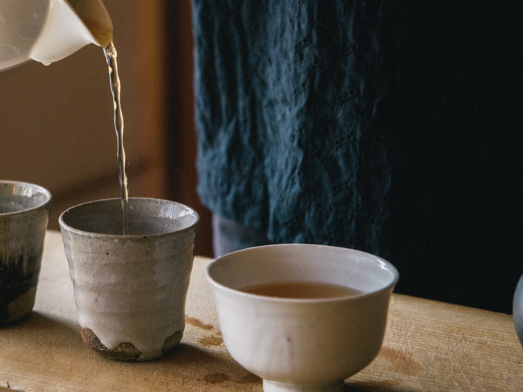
**Question:** How wide is the ceramic cup seen at [129, 274] where the fingers would close on it, in millimetres?
**Answer:** 78 millimeters

**Question:** Guess the length of the cup rim seen at [303, 300]. I need it in millimetres.
**Answer:** 85 millimeters

